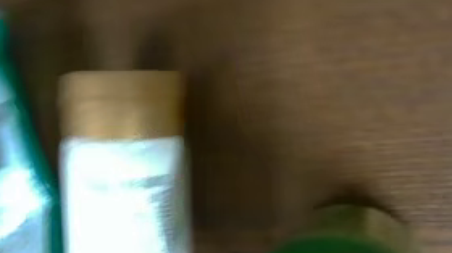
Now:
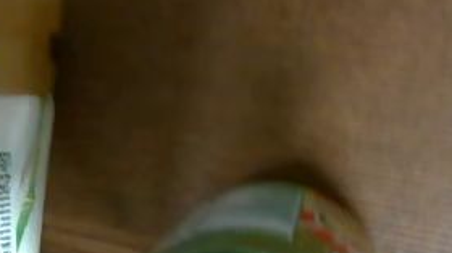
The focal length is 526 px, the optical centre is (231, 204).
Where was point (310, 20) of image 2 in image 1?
[347, 51]
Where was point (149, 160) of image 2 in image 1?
[254, 175]
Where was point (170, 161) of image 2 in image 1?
[269, 172]
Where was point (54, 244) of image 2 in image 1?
out of view
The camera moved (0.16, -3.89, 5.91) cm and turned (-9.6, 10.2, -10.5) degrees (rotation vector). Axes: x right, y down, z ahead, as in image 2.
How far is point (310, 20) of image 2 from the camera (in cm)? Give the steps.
Same point in image 1: (347, 51)
Lens distortion: small
With the camera's turn undone = (347, 51) rotated by (9.6, -10.2, 10.5) degrees = (291, -28)
Shift in y = -28 - 20 = -48 px
Pixels from centre = -28 - 204 = -232 px
Depth = (focal length * move down - pixels from centre * move ahead) / shift = (526 * (-3.89) - (-232) * 5.91) / (-48) = (-2046.14 - (-1371.12)) / (-48) = -675.02 / (-48) = 14.1 cm
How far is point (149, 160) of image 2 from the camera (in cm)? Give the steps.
Same point in image 1: (254, 175)
Lens distortion: small
With the camera's turn undone = (254, 175) rotated by (9.6, -10.2, 10.5) degrees = (173, 81)
Shift in y = 81 - 160 = -79 px
Pixels from centre = 81 - 204 = -123 px
Depth = (focal length * move down - pixels from centre * move ahead) / shift = (526 * (-3.89) - (-123) * 5.91) / (-79) = (-2046.14 - (-726.93)) / (-79) = -1319.21 / (-79) = 16.7 cm
